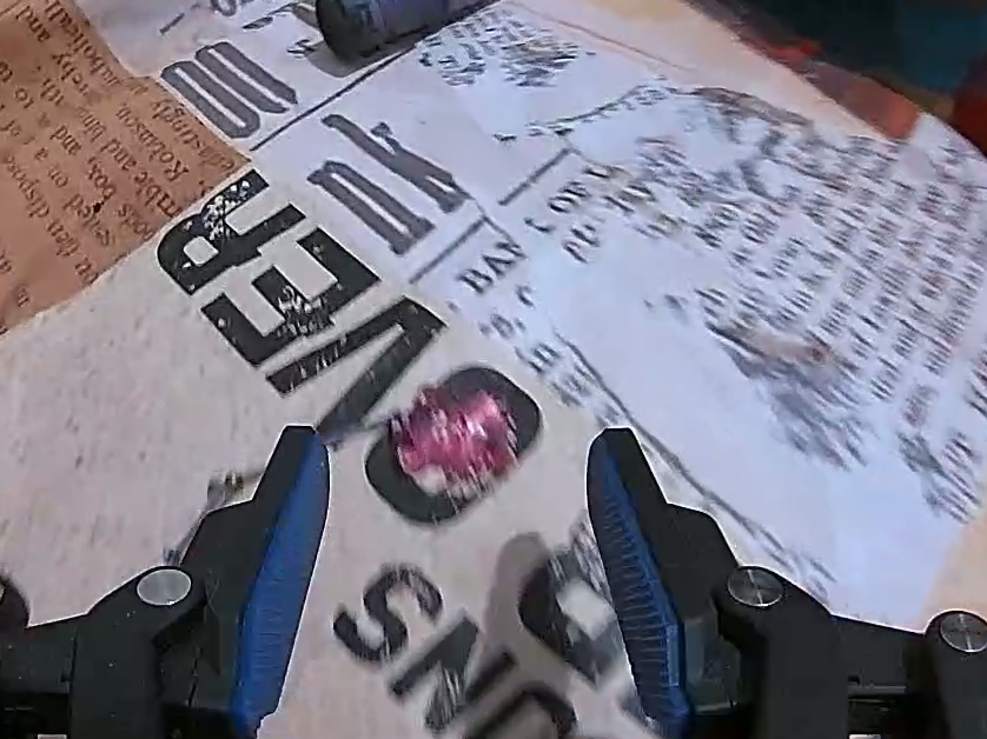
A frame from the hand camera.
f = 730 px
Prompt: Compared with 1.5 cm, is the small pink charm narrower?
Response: no

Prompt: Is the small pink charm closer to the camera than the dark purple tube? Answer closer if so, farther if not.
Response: closer

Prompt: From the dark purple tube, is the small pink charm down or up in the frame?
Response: down

